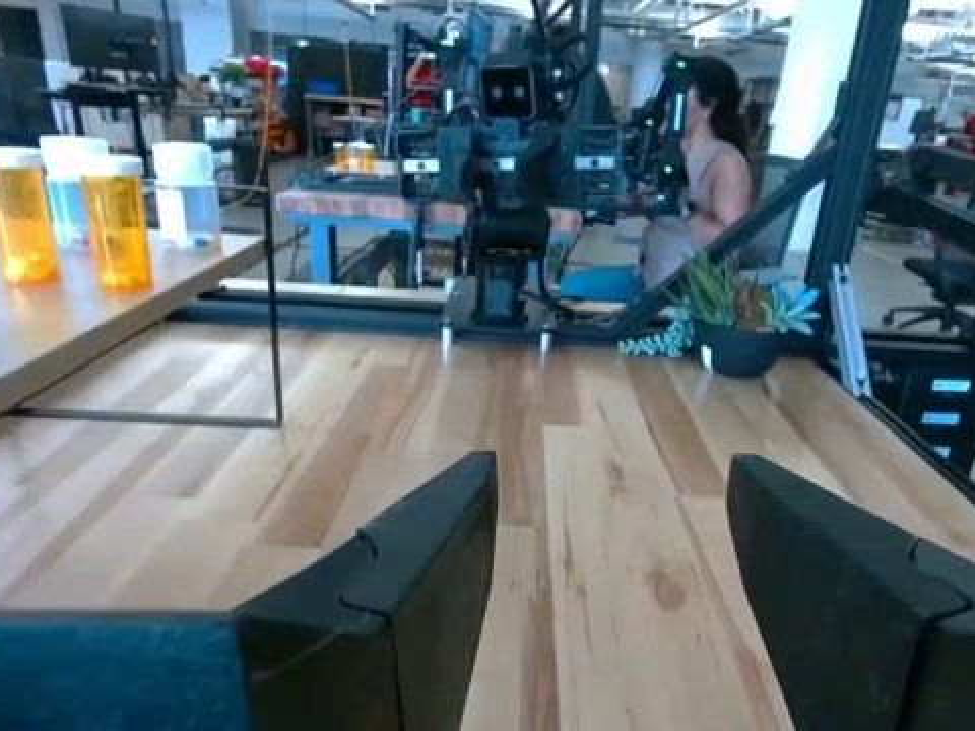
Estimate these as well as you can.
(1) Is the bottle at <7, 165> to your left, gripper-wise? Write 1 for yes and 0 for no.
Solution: 1
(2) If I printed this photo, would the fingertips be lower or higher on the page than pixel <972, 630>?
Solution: The fingertips are higher in the photo.
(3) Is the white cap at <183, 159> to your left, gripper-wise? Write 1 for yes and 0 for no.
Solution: 1
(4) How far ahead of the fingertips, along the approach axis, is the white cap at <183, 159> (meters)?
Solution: About 0.315 m, forward only.
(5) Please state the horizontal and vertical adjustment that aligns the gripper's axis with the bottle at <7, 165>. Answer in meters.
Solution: It's 0.265 m left and 0.042 m up.
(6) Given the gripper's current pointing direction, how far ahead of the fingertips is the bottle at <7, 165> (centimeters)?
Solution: Approx. 21.3 cm.
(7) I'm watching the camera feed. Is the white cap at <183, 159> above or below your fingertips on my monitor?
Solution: The white cap at <183, 159> appears above the fingertips in the photo.
